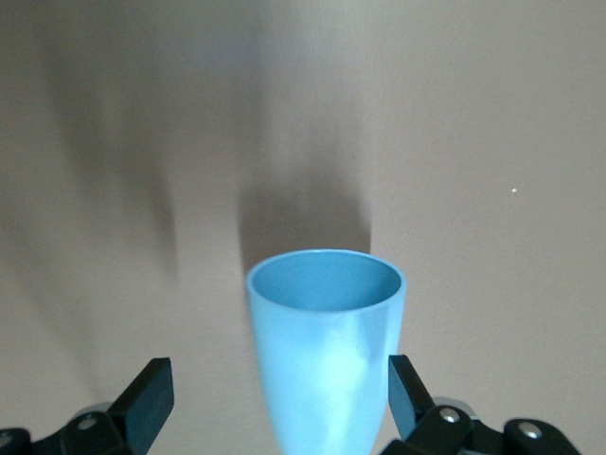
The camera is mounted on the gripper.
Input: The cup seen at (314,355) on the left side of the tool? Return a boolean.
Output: False
